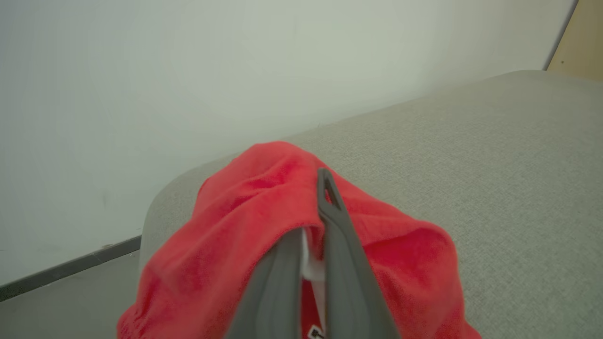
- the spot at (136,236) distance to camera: 26.4 in
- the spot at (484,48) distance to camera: 28.7 in
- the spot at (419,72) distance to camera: 27.4 in
